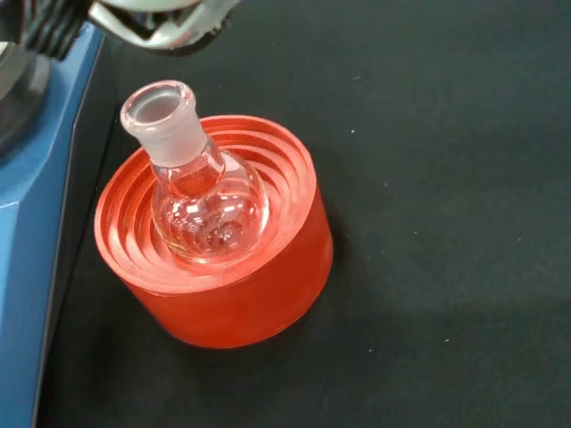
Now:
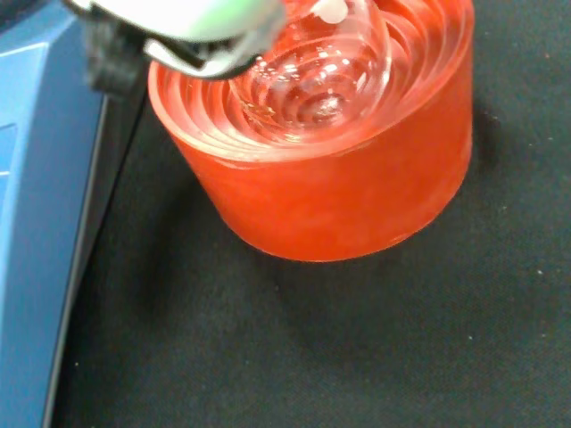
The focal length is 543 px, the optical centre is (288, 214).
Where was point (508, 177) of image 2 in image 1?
[353, 280]
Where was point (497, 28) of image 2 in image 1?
[352, 162]
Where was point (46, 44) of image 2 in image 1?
[17, 203]
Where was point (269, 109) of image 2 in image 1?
[184, 244]
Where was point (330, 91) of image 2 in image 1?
[227, 230]
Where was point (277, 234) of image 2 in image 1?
[193, 333]
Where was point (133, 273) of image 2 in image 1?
[84, 363]
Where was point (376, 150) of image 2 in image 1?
[254, 281]
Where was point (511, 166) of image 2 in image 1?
[356, 272]
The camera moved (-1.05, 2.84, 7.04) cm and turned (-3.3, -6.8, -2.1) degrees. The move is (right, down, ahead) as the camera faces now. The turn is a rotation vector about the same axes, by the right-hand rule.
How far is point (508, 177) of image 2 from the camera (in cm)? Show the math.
In image 1: (353, 280)
Lens distortion: small
Corrected for the turn = (353, 280) rotated by (3.3, 6.8, 2.1) degrees = (417, 253)
Parallax in x = 417 − 508 = -91 px
Pixels from centre = 417 − 288 = 129 px
Depth = (focal length × move right − pixels from centre × move ahead) / parallax = (543 × (-1.05) − 129 × 7.04) / (-91) = (-570.15 − 908.16) / (-91) = -1478.31 / (-91) = 16.2 cm
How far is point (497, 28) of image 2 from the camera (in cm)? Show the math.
In image 1: (352, 162)
Lens distortion: small
Corrected for the turn = (352, 162) rotated by (3.3, 6.8, 2.1) degrees = (422, 132)
Parallax in y = 132 − 28 = 104 px
Pixels from centre = 132 − 214 = -82 px
Depth = (focal length × move down − pixels from centre × move ahead) / parallax = (543 × 2.84 − (-82) × 7.04) / 104 = (1542.12 − (-577.28)) / 104 = 2119.4 / 104 = 20.4 cm
